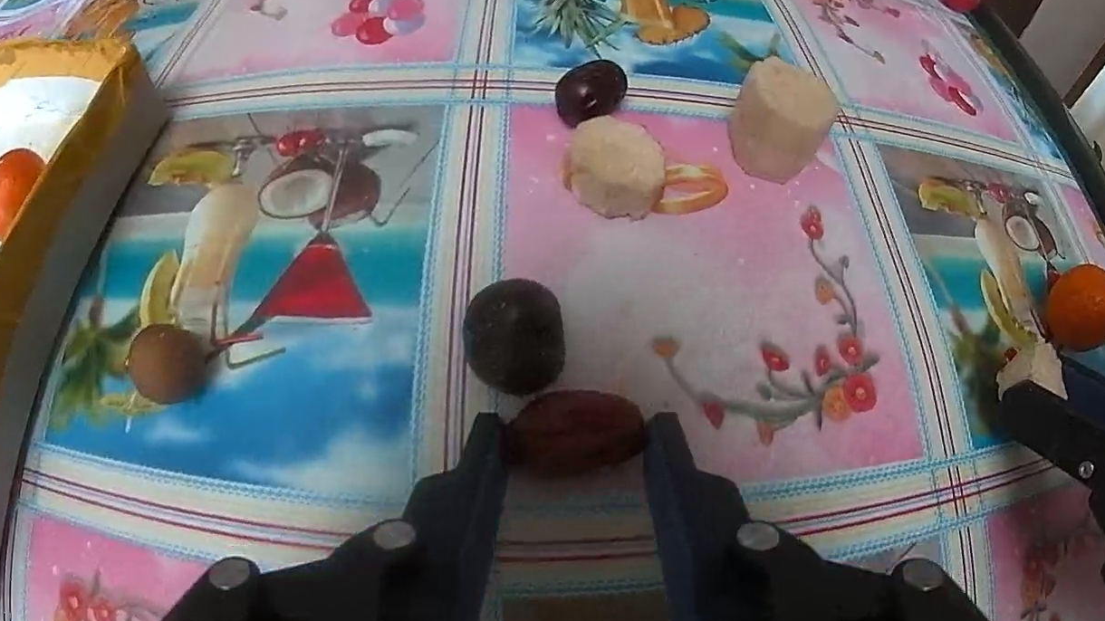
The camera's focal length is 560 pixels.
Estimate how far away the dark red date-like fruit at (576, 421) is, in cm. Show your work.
True size: about 1.9 cm
Edges: (575, 390), (578, 475)
Size in the image = sqrt((578 - 575)^2 + (475 - 390)^2) = 85 px
Depth = focal length * true size / size in the image = 560 * 1.9 / 85 = 12.5 cm
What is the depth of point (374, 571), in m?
0.07
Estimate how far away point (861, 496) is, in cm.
12.9
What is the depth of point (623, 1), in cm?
22.6
